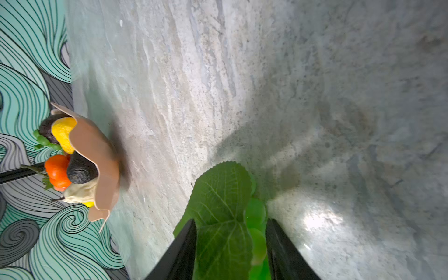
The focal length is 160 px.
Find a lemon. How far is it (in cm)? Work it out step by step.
Position in the image: (63, 125)
Edges: (62, 148), (64, 117)
Apparent size = √((64 - 62)² + (148 - 117)²) = 31 px
Real size ≈ 5.3 cm
Depth = focal length · real size / apparent size = 160 · 5.3 / 31 = 27.4 cm
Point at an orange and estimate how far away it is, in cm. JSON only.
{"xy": [56, 163], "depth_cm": 27.4}
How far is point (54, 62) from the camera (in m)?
0.43
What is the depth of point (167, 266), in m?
0.06
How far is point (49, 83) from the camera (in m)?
0.47
